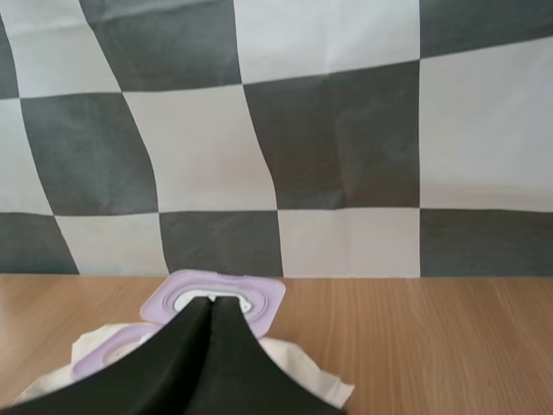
What's the distance to the spot at pixel (527,179) from the camera position?
363 mm.
From this vantage point, how far off is the spot at pixel (368,339)?
358 mm.
At what distance from the camera does the spot at pixel (490,351) appear?
329 mm.
From where the camera is, is the spot at pixel (145,351) the more distant one compared to the spot at pixel (467,0)? Return a boolean.
False
